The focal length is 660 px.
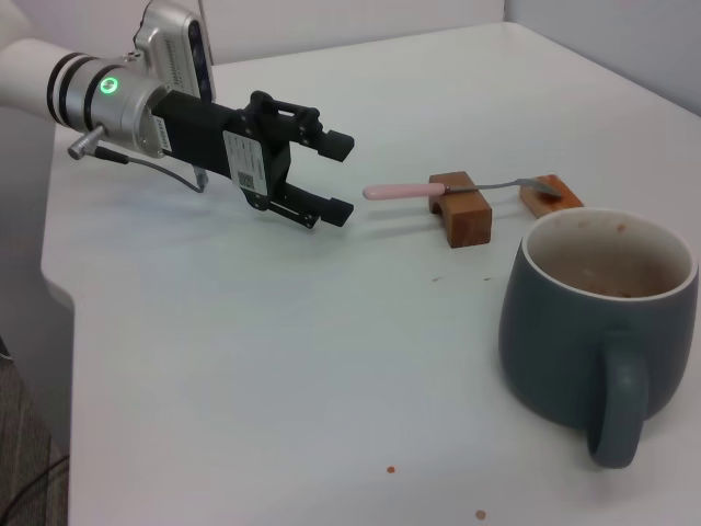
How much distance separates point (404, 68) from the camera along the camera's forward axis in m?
0.794

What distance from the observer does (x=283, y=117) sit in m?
0.431

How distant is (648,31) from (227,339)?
547mm

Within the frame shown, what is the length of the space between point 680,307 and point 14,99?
0.452 metres

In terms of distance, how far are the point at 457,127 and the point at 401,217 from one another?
17.6 cm

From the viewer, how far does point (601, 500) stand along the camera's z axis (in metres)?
0.309

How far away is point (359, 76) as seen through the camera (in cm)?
78.0

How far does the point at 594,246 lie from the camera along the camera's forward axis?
36.0 cm

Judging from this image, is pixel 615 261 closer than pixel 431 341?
Yes

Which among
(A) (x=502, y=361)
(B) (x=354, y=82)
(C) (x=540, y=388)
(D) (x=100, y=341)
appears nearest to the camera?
(C) (x=540, y=388)

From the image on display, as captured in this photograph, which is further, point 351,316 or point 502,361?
point 351,316

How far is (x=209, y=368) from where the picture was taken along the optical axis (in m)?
0.390

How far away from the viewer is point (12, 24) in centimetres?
48.2

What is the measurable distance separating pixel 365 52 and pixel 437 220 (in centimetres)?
41.7

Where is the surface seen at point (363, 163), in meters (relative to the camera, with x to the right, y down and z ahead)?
(0.005, -0.091, 0.597)

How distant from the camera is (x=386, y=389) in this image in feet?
1.215

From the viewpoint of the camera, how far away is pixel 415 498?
12.35 inches

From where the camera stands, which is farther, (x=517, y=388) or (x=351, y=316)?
(x=351, y=316)

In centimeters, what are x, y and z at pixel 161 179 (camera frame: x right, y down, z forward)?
(-17.4, -7.6, 59.0)

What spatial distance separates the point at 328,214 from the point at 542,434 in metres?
0.222

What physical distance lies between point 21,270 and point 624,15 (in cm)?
85.8

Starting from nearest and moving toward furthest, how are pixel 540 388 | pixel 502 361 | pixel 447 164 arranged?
pixel 540 388
pixel 502 361
pixel 447 164

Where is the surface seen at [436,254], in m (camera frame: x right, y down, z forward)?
(0.056, -0.007, 0.475)
